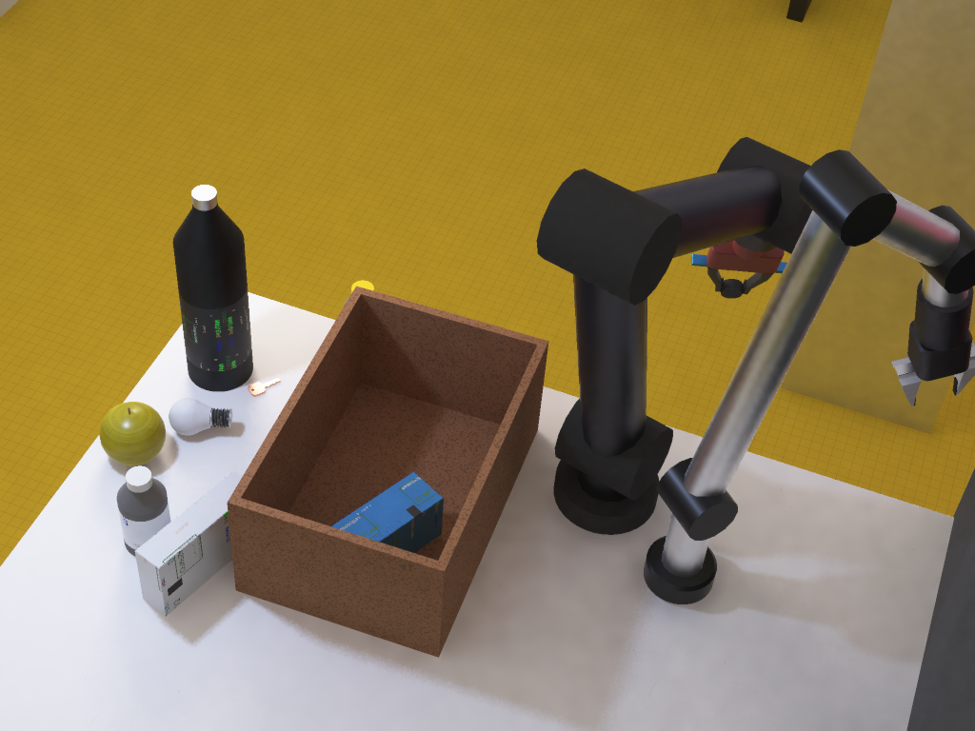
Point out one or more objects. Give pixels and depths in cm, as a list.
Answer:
- key (261,387): 211.8 cm
- cap (732,288): 207.0 cm

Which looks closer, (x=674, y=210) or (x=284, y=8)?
(x=674, y=210)

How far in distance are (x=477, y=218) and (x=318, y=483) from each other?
178.7 centimetres

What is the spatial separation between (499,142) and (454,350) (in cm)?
196.6

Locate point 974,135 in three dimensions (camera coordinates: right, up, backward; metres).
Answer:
(0.865, 0.408, -2.804)

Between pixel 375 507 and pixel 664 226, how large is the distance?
1.832 ft

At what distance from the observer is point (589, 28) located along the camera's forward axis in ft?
14.047

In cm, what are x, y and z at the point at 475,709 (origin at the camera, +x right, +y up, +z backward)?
(-1.4, -39.3, -180.3)

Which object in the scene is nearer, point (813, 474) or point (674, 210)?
point (674, 210)

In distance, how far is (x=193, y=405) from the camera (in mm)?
2032

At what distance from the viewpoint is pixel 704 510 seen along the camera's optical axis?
5.870 feet

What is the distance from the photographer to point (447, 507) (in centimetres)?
199.8

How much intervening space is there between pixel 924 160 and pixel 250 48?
76.52 inches

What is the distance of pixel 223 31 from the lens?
417.1 centimetres

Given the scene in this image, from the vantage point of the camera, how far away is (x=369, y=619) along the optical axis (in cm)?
184.1

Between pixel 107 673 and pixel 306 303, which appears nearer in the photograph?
pixel 107 673

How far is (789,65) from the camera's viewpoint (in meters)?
4.217

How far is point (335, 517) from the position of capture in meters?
1.977
